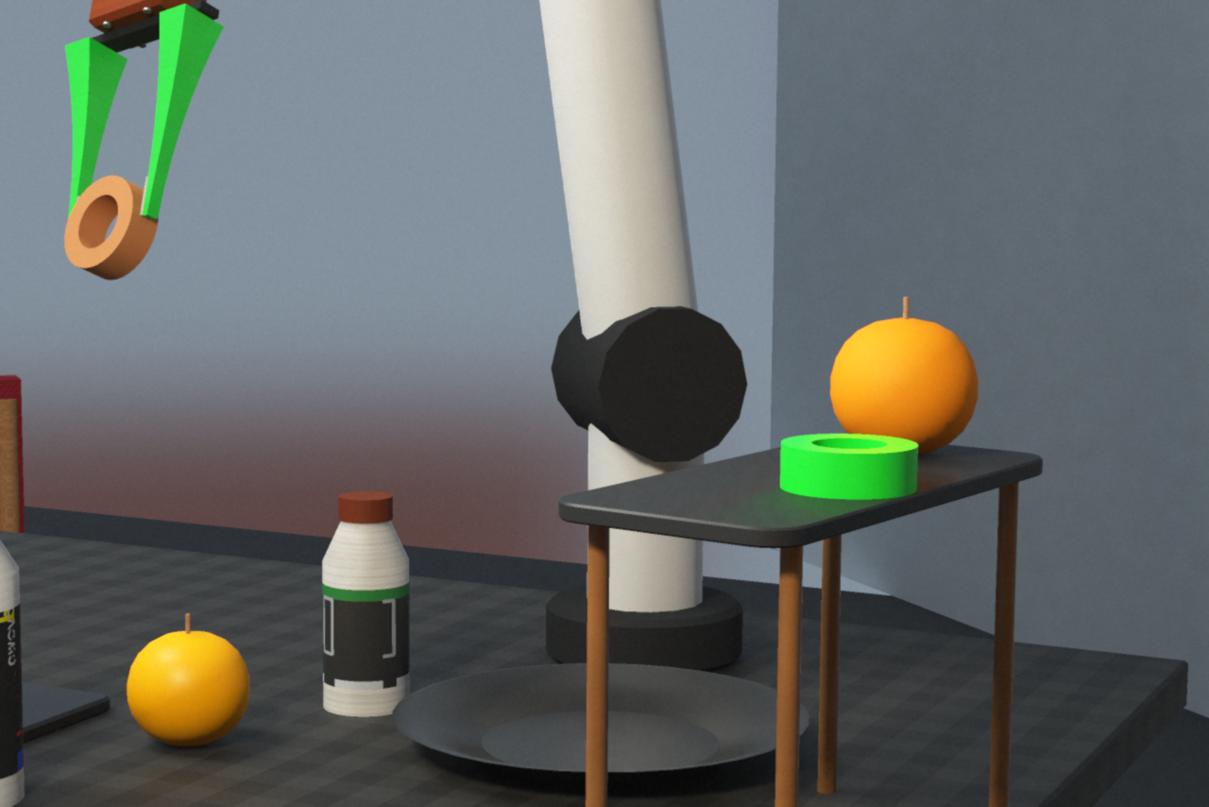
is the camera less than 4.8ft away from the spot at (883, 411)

yes

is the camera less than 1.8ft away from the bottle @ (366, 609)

no

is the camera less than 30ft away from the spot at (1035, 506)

yes

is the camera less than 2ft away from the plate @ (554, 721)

no

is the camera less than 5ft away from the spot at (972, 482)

yes

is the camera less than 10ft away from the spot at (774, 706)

yes

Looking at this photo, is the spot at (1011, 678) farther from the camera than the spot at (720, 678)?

no

